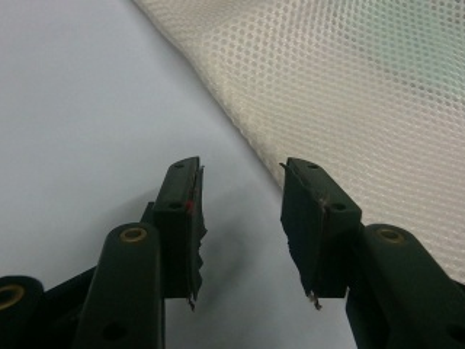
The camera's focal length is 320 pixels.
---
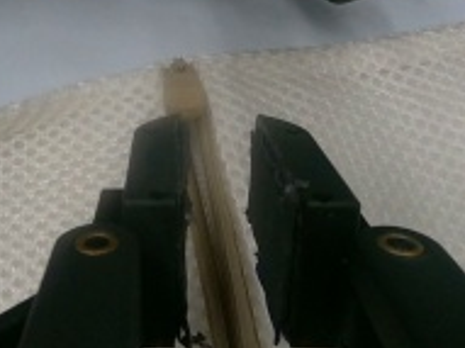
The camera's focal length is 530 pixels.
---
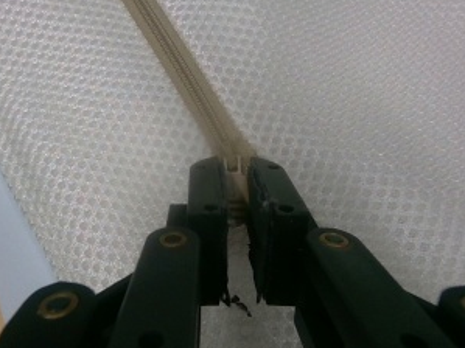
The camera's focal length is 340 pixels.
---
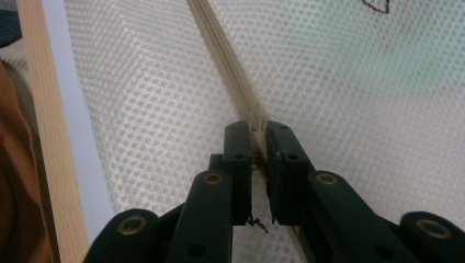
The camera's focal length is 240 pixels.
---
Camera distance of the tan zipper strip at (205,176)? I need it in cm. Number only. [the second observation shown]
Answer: 13
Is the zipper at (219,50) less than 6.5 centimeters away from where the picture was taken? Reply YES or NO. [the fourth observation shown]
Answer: NO
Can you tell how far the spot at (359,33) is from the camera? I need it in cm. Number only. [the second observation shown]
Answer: 18
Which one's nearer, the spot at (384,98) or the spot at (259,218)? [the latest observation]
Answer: spot at (259,218)
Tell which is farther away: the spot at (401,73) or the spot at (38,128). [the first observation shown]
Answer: spot at (401,73)
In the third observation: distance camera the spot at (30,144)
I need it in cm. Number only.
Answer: 11
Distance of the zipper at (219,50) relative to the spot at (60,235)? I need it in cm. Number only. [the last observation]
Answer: 13
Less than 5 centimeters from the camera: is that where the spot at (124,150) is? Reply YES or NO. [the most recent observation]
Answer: NO
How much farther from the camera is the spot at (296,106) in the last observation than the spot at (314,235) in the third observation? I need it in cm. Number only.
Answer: 6
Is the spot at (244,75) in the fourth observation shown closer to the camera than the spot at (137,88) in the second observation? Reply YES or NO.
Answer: YES
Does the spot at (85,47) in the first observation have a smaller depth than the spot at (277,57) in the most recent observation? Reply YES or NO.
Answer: NO
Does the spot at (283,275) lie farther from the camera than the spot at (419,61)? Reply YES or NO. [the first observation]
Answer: NO
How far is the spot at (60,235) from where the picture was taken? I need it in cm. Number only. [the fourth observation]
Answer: 13
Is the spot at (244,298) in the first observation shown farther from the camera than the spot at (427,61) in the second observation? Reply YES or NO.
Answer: NO
